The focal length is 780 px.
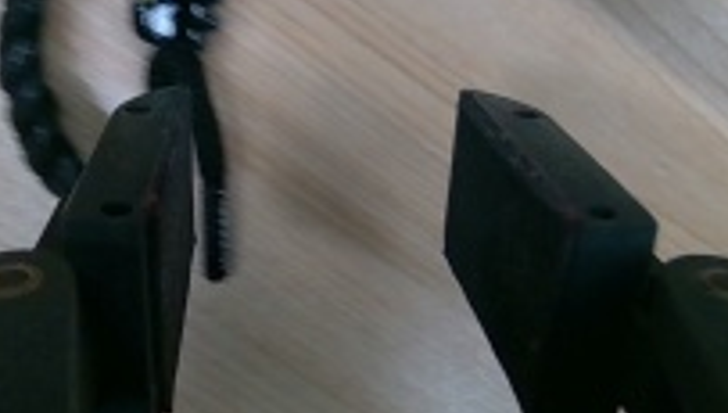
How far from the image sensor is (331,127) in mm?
128

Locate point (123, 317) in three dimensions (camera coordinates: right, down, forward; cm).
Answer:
(-2.2, 1.0, 7.2)

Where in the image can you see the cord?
(23,19)

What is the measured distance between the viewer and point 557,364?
0.080 metres

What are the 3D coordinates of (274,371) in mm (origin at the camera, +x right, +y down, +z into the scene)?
(-16, 29, 141)

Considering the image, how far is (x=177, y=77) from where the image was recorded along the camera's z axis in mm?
118

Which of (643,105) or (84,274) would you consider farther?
(643,105)

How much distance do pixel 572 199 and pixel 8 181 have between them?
0.094 meters

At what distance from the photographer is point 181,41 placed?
0.115 meters

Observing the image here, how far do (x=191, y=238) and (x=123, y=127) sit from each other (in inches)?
0.68

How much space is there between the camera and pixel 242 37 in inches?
4.83

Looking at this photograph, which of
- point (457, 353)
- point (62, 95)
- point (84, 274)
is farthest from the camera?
point (457, 353)

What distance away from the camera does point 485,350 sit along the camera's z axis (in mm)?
143

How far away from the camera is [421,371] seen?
0.144 metres

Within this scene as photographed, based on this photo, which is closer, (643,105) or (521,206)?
(521,206)

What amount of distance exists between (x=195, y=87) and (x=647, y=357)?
76 mm

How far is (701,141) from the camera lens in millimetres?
135

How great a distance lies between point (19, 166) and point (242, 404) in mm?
58
